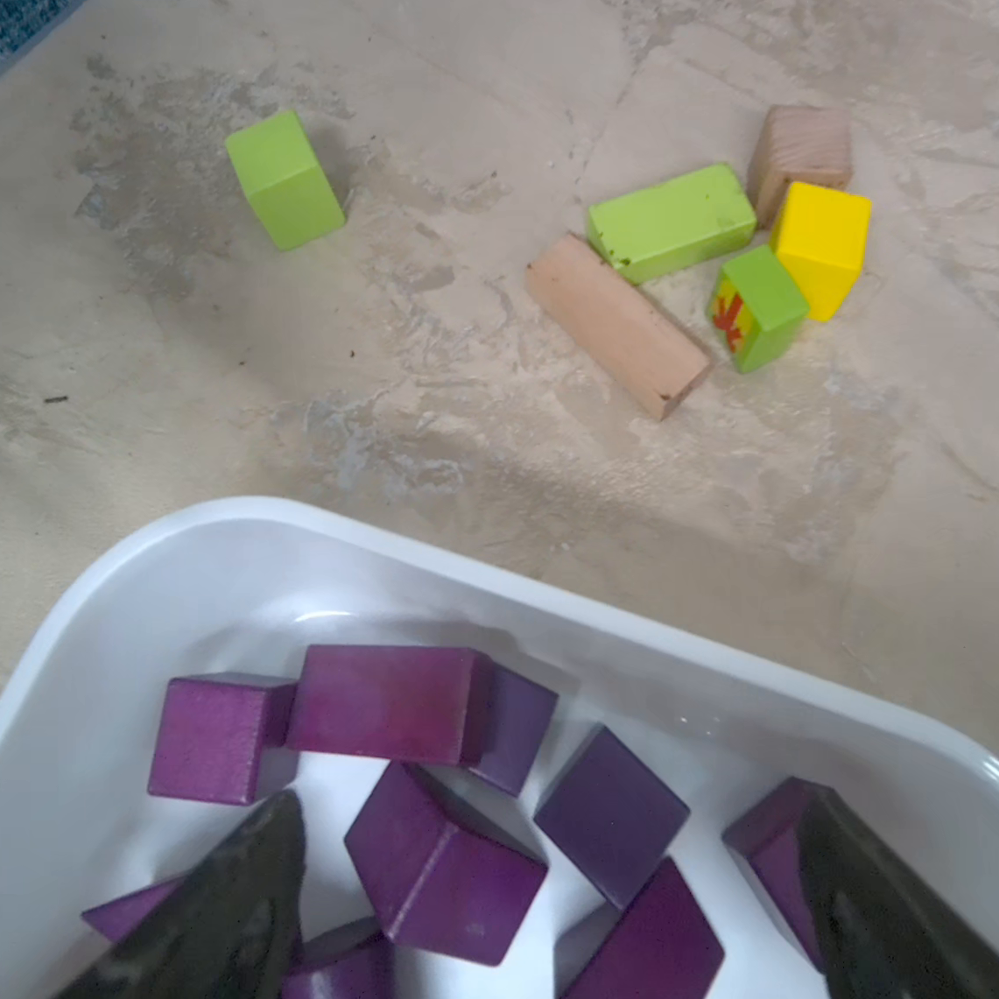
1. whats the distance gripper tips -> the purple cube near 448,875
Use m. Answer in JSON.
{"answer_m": 0.081}
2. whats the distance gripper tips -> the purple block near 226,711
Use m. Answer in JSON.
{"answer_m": 0.120}
